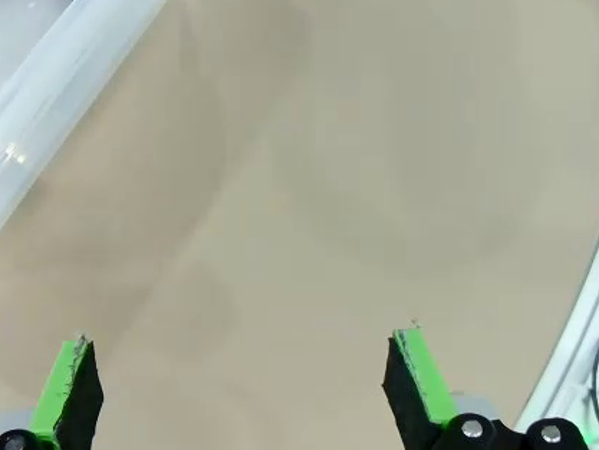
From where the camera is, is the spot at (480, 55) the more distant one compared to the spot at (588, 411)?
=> No
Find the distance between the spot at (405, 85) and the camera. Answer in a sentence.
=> That's 368 mm.
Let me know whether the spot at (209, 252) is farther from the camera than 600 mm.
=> No
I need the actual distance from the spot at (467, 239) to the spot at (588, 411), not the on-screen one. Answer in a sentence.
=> It's about 310 mm.
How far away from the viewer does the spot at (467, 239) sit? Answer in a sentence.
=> It's about 353 mm away.
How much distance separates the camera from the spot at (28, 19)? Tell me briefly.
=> Approximately 330 mm.
